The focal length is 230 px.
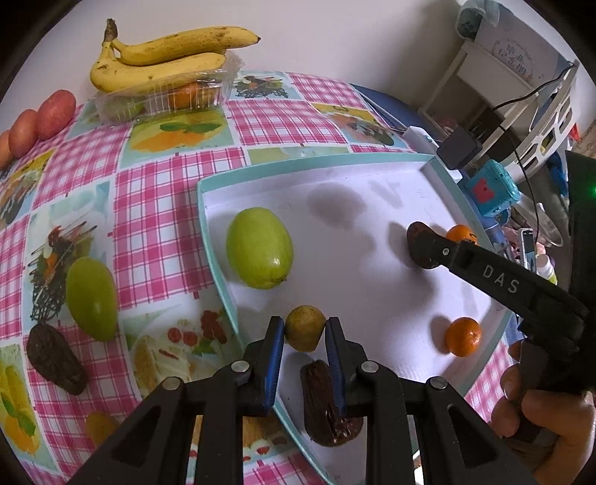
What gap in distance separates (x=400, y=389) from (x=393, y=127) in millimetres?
402

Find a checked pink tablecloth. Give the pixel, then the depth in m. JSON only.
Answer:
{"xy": [157, 209], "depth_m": 0.148}

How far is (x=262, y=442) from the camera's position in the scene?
0.359 feet

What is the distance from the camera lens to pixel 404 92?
1.373 ft

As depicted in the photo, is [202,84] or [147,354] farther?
[202,84]

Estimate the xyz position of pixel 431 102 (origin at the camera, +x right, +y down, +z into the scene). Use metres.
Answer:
(0.342, -0.419, 0.420)

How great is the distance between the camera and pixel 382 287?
174 millimetres

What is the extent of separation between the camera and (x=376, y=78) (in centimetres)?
37.3

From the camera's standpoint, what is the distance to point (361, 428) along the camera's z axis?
10.4cm

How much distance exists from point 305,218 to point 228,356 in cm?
11.6

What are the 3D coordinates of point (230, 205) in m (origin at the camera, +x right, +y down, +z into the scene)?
(-0.053, -0.043, 0.163)

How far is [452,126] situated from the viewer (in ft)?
1.340

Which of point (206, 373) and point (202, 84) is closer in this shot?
point (206, 373)

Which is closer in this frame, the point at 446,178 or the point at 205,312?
the point at 205,312

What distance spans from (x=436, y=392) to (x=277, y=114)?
292 mm

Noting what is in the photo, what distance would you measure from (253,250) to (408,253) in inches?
5.81

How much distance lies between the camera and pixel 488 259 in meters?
0.087

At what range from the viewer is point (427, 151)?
284 millimetres
